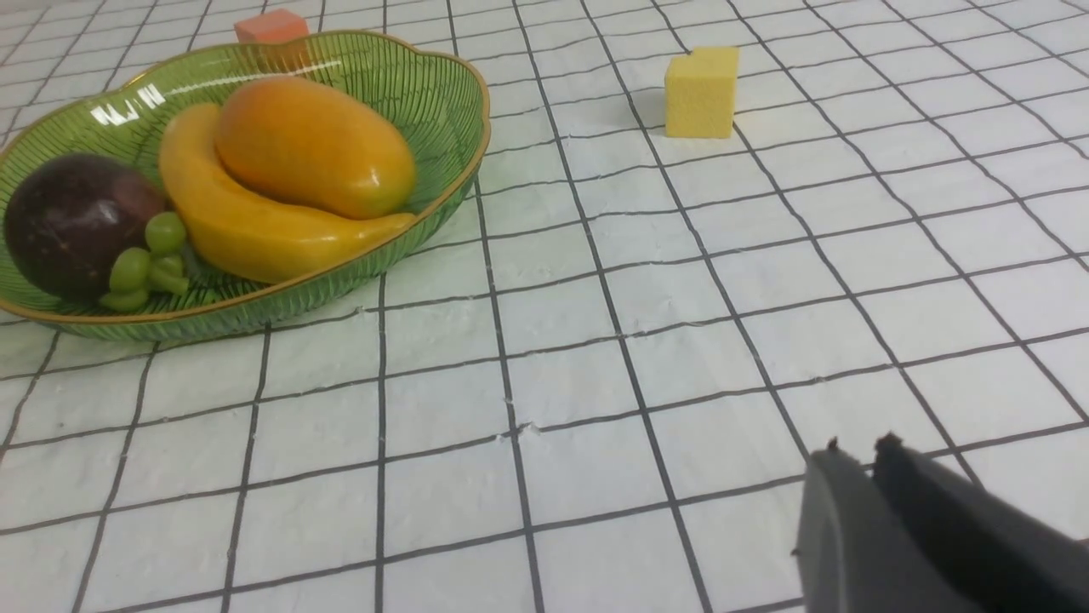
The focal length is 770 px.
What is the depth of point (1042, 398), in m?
0.269
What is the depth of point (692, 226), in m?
0.361
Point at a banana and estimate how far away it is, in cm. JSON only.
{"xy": [270, 241], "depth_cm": 32.9}
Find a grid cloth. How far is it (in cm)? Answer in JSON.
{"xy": [508, 441], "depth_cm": 27.6}
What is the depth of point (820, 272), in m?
0.330
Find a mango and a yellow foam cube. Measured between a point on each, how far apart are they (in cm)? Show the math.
Mango: at (311, 150), depth ≈ 35.2 cm
Yellow foam cube: at (701, 73), depth ≈ 39.9 cm
Offset across the image ≈ 19.2 cm
Depth offset = 39.9 − 35.2 = 4.7 cm
Straight-line distance = √(offset across the image² + depth offset²) = √(19.2² + 4.7²) = 19.8 cm
